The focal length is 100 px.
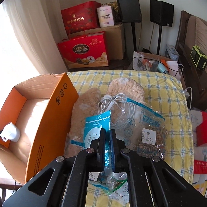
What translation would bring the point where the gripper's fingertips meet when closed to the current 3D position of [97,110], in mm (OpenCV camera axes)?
(-18, -24, 88)

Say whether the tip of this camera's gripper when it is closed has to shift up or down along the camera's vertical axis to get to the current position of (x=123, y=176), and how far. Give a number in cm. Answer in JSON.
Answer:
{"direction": "down", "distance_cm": 8.3}

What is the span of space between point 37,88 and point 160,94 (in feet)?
1.259

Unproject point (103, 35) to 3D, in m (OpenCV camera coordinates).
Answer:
(-0.002, -0.402, 0.477)

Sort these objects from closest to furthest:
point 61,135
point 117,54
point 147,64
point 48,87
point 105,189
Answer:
point 105,189 < point 61,135 < point 48,87 < point 147,64 < point 117,54

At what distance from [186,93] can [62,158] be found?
539 mm

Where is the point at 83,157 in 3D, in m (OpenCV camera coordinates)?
(-0.016, 0.041, 0.066)

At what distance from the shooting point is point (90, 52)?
571 millimetres

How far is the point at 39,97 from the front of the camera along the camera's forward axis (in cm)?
30.6

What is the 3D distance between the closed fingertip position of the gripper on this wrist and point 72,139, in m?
0.072

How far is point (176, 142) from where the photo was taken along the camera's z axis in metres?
0.158

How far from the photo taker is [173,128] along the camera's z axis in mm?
179

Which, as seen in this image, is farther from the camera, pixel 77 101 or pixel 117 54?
pixel 117 54

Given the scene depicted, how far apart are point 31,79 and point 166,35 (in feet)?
3.578

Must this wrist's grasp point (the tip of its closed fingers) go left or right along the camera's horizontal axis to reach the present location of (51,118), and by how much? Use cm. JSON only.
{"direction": "left", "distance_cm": 9.8}

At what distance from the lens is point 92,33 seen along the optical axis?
1.633ft

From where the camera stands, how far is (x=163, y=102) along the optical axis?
223mm

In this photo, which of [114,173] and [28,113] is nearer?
[114,173]

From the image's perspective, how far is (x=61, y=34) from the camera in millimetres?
531

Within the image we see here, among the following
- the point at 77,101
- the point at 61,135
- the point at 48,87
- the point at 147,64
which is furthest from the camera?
the point at 147,64

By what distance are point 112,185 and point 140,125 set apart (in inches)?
4.66

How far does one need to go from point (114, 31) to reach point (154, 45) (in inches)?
20.30

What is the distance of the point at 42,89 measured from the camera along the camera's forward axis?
275 millimetres

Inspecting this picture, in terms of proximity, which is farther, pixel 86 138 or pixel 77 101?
pixel 77 101

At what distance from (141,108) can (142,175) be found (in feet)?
0.429

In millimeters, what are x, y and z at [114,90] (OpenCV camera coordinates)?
(25, -30, 226)

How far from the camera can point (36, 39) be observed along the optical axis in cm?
31.9
